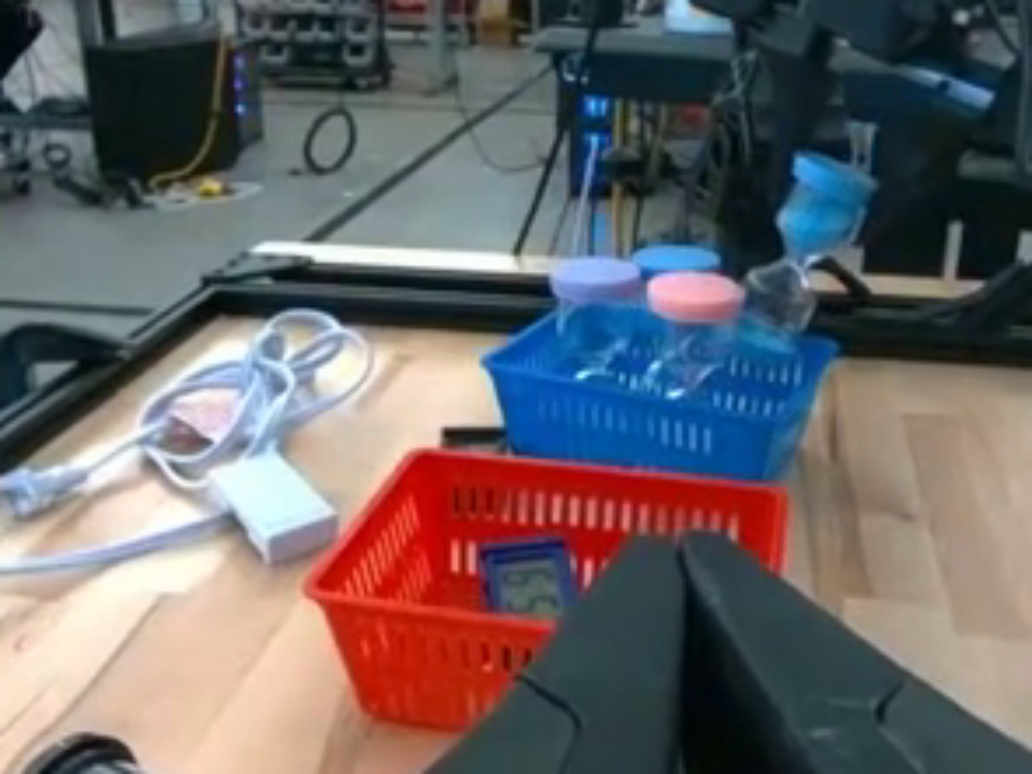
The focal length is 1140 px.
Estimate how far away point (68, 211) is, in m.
4.202
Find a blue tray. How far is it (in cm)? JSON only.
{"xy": [599, 422], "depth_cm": 54.5}
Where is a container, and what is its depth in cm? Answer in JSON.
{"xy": [435, 653], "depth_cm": 36.8}
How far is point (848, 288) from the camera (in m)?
0.772
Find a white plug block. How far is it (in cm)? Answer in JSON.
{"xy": [288, 520], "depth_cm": 49.5}
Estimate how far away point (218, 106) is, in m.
4.454
